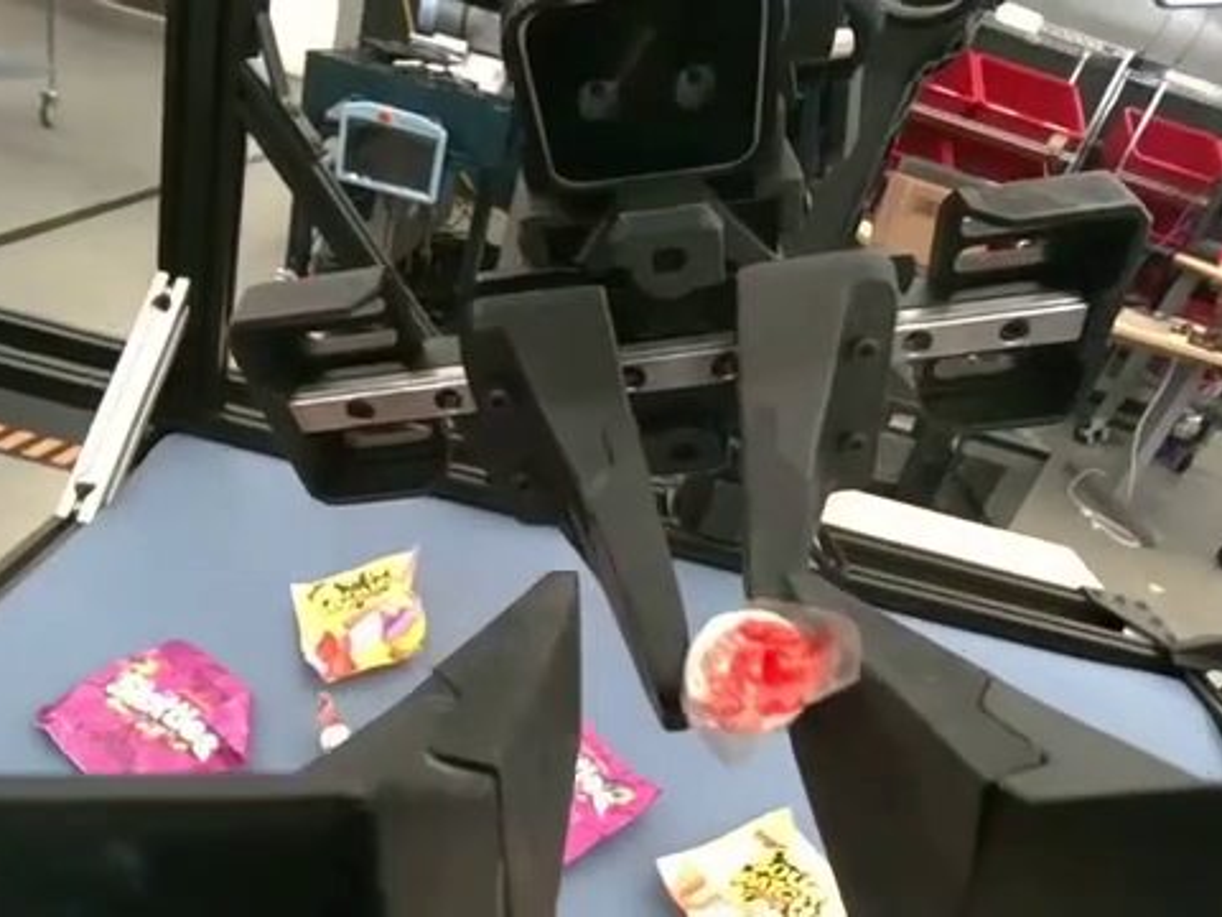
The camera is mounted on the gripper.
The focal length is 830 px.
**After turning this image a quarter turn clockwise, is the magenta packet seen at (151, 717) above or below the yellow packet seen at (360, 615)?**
above

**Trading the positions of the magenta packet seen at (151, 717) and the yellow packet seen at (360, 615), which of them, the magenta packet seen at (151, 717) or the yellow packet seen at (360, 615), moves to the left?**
the yellow packet

